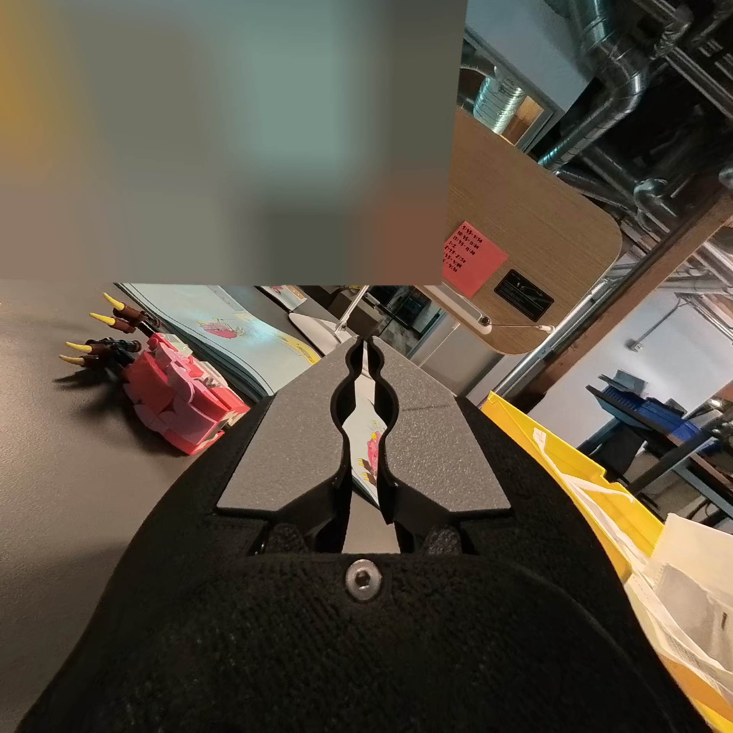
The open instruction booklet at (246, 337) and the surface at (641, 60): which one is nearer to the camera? open instruction booklet at (246, 337)
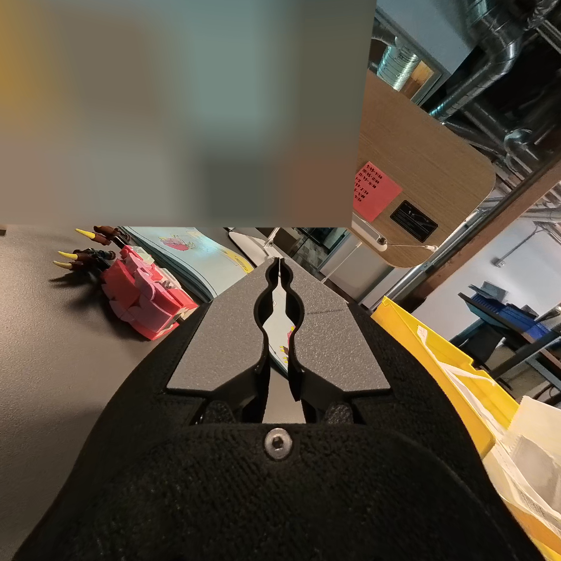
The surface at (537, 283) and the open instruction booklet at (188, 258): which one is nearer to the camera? open instruction booklet at (188, 258)
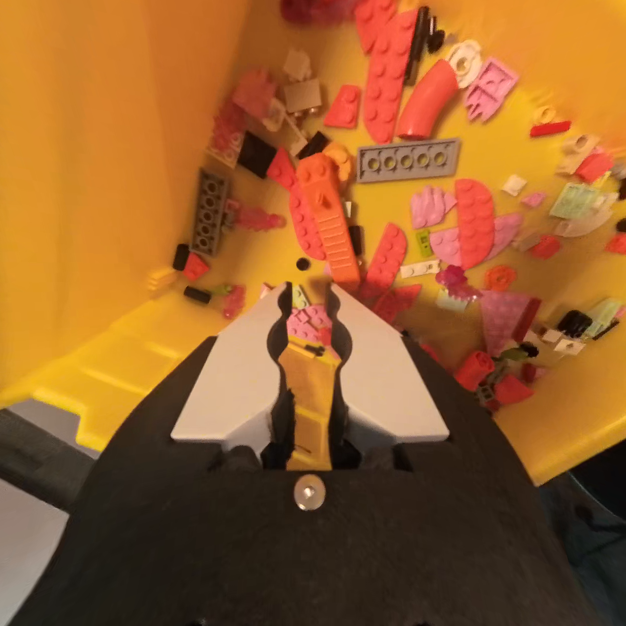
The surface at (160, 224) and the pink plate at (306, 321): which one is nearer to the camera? surface at (160, 224)
